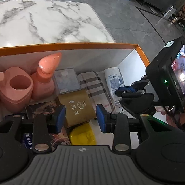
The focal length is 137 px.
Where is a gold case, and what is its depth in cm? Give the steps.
Position in the image: (78, 108)
Edges: (70, 92), (81, 123)
Apparent span = sqrt((81 - 70)^2 + (123 - 92)^2) = 33 px
Real span ≈ 5.8 cm
Distance = focal length * real span / apparent span = 137 * 5.8 / 33 = 24.1 cm
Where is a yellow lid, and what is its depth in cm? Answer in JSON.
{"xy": [82, 136], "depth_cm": 22.8}
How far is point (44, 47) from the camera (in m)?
0.183
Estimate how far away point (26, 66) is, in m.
0.198
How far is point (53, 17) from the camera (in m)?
0.388
